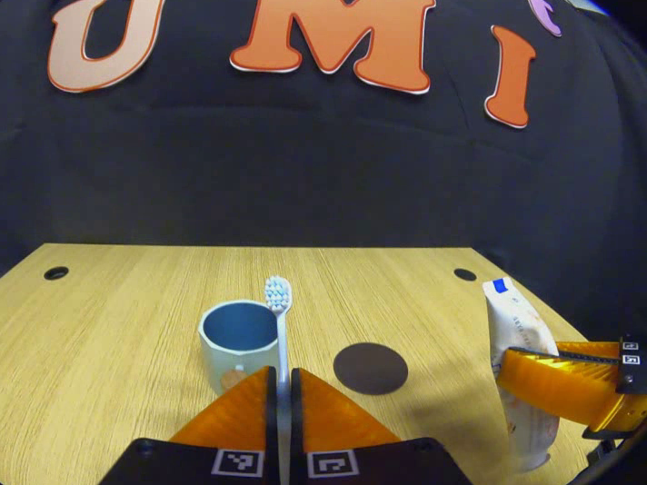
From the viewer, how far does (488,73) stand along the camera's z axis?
1.585 ft

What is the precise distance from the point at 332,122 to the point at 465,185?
0.371 metres

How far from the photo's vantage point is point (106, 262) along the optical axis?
48.7 centimetres

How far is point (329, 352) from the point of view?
36.6 cm

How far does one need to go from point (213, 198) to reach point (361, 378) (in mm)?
447

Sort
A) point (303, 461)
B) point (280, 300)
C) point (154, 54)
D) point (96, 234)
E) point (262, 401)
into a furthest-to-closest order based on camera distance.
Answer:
point (96, 234), point (154, 54), point (280, 300), point (262, 401), point (303, 461)

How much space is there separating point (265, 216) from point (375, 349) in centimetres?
36.3

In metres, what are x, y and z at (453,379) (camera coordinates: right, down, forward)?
(0.188, 0.210, 0.332)

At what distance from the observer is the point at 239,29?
363 millimetres

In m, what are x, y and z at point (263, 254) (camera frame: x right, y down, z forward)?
(-0.127, 0.030, 0.612)

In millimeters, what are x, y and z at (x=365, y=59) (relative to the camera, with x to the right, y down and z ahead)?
(93, -383, 437)

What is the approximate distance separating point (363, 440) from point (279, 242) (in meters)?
0.567

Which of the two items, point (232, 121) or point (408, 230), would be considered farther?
point (408, 230)

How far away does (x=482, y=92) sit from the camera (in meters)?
0.510

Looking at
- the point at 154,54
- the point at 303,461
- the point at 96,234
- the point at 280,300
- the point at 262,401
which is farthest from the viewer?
the point at 96,234

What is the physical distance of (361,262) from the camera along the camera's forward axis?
62.5 cm

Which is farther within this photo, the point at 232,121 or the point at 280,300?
the point at 232,121

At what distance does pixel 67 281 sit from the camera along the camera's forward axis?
1.301 ft

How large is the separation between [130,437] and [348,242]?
1.939 feet

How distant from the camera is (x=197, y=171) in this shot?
497 mm

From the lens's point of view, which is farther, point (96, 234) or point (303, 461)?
point (96, 234)

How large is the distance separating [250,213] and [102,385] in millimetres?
446

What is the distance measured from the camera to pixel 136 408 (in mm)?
220
